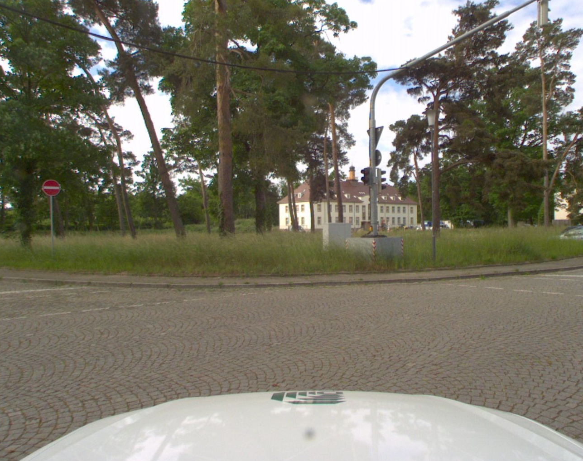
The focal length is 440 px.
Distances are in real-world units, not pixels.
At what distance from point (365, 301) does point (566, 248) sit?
1400cm

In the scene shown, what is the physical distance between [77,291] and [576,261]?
17.7 m

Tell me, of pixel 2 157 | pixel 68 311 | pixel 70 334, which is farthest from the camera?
pixel 2 157

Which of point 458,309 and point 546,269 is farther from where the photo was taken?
point 546,269

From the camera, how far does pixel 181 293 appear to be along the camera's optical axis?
1133 centimetres

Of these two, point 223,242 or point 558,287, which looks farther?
point 223,242

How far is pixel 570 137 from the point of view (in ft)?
206

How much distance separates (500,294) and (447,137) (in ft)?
58.1

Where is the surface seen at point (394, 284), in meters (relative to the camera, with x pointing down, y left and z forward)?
(1.47, -2.85, 12.05)

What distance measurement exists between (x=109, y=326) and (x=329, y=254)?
878cm

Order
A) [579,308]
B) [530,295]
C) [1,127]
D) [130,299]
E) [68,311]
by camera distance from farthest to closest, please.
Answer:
[1,127]
[130,299]
[530,295]
[68,311]
[579,308]

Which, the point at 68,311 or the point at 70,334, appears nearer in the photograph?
the point at 70,334

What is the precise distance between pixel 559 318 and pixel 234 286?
26.3ft

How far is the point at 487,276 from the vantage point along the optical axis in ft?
44.5

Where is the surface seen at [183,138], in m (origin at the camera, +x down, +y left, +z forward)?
(-5.45, 6.49, 26.62)

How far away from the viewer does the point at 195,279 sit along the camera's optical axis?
44.3 ft

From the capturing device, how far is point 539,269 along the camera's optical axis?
47.7ft

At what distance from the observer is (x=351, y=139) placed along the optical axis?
53137mm

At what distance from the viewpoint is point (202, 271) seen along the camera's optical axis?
14.0 meters

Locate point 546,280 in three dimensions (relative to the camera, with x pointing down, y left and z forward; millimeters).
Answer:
(1348, -6990, 11870)

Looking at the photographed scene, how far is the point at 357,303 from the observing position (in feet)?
29.0

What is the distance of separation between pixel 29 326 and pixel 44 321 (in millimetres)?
353

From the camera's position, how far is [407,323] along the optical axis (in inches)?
275
